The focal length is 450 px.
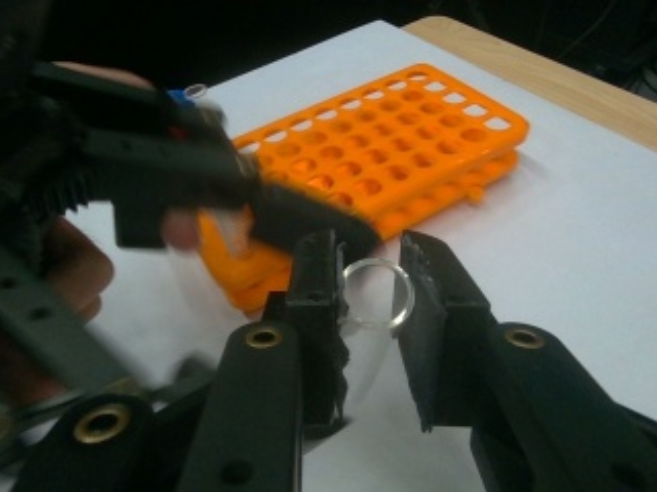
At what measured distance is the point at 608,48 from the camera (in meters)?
1.355

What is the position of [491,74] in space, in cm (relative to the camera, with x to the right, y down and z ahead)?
(16.4, -17.2, 44.8)

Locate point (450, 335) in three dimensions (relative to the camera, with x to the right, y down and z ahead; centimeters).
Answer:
(2.0, 1.5, 7.3)

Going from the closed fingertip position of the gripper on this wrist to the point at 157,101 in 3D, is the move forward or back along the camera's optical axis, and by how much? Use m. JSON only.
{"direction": "forward", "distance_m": 0.052}

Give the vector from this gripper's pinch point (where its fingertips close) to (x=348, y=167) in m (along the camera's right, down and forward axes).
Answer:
(0.006, -0.062, 0.192)

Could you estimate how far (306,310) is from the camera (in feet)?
0.247

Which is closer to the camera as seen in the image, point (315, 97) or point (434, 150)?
point (434, 150)

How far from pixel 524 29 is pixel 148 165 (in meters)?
1.563

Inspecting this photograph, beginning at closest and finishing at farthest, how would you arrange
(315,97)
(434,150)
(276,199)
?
(276,199) < (434,150) < (315,97)

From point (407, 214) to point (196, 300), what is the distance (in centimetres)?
15.4

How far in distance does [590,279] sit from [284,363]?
276 millimetres

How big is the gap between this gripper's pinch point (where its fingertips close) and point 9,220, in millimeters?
94

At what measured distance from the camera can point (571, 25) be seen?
1.320m

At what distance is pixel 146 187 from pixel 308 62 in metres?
0.403

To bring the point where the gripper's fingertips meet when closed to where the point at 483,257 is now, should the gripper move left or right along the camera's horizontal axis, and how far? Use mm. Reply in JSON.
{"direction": "right", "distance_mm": 97}

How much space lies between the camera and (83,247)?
0.551ft

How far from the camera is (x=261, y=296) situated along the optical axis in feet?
0.889

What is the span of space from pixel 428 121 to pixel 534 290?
0.454 ft

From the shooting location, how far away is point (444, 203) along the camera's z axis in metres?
0.314

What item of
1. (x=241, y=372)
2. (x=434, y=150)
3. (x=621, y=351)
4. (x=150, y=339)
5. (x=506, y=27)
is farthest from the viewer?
(x=506, y=27)

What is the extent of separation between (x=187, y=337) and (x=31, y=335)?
18.7 centimetres

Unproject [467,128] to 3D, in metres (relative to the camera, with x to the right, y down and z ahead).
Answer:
(0.098, -0.084, 0.317)

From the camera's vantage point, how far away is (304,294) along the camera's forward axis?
0.078 metres

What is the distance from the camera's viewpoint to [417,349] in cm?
8.4

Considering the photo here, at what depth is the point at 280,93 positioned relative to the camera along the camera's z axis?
0.463m

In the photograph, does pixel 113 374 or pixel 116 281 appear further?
pixel 116 281

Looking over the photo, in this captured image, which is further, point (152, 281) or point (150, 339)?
point (152, 281)
